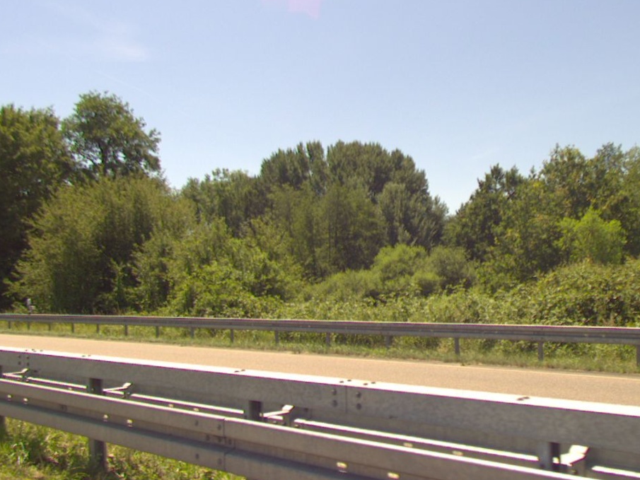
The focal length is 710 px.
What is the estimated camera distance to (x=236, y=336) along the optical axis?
23184mm

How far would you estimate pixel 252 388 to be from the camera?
1110 cm

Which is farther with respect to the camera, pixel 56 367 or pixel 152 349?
pixel 152 349

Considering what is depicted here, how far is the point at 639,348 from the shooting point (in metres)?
12.3

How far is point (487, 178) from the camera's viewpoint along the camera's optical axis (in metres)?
78.8

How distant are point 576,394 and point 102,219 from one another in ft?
107

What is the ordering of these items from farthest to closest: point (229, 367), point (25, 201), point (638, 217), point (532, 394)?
point (25, 201) → point (638, 217) → point (229, 367) → point (532, 394)

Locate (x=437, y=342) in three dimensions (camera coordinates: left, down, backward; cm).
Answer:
(-302, 254, -1770)

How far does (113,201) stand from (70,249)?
388 centimetres

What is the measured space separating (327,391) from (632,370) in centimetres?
554

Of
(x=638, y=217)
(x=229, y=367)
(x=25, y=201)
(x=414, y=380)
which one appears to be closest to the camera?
(x=414, y=380)

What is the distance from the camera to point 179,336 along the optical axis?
25.3m

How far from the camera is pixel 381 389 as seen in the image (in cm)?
1054

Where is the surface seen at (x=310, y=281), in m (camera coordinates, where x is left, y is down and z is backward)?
(0.35, 1.75, -30.49)

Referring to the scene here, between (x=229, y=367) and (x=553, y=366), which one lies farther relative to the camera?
(x=229, y=367)

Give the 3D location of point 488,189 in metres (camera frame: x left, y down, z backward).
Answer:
(-18.83, -5.46, -78.17)

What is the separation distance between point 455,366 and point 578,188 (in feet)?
78.7

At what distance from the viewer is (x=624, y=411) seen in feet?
26.4

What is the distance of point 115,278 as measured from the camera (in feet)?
134

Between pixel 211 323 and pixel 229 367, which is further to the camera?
pixel 211 323

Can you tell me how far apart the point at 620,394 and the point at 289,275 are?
70.1 feet

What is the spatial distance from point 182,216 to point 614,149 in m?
46.9

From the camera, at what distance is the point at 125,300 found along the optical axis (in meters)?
36.8
